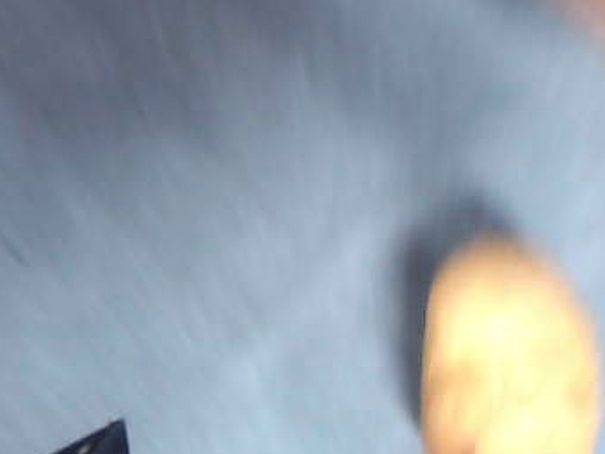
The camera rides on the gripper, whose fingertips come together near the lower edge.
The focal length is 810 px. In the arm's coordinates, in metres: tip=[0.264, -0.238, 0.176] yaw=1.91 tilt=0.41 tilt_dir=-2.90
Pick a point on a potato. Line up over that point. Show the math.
Potato: pixel (509, 389)
Spot straight below the gripper: (385, 378)
Offset right in the picture ~ 0.035 m
Offset up in the picture ~ 0.000 m
Picture right, in the arm's axes = (cos(yaw), sin(yaw)) = (cos(1.91), sin(1.91)) = (-0.333, 0.943)
Picture up, in the arm's axes = (-sin(yaw), cos(yaw)) = (-0.943, -0.333)
Move = offset right * picture right + offset up * picture up = 0.035 * (-0.333, 0.943) + 0.000 * (-0.943, -0.333) = (-0.012, 0.033) m
New position = tip + move = (0.264, -0.238) + (-0.012, 0.033) = (0.252, -0.205) m
Length of the move = sqrt((-0.012)**2 + 0.033**2) = 0.035 m
Lined up before the move (within 0.02 m)? 0.035 >= 0.02, so no
